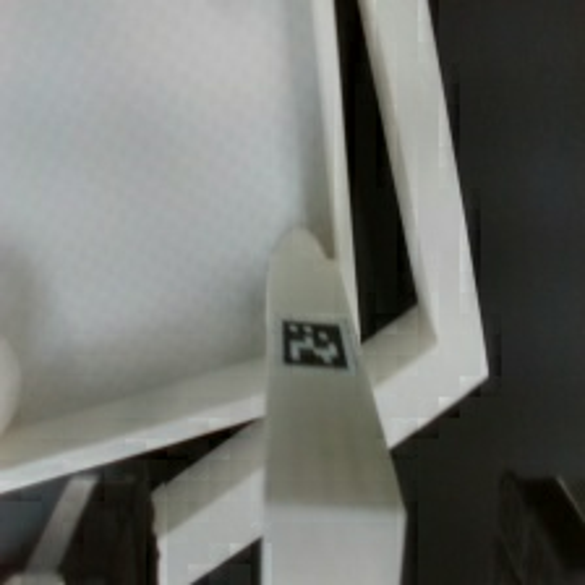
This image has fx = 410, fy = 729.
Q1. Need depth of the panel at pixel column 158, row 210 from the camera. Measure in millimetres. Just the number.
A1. 199

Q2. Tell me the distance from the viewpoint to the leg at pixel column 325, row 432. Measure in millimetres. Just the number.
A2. 103

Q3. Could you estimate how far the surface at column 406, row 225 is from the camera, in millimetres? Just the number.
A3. 193

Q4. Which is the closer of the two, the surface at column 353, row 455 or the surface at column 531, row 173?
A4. surface at column 353, row 455

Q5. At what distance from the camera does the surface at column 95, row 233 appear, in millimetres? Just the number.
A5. 200

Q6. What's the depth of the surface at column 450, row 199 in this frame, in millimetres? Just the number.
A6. 176

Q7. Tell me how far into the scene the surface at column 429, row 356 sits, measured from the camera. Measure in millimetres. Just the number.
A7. 193

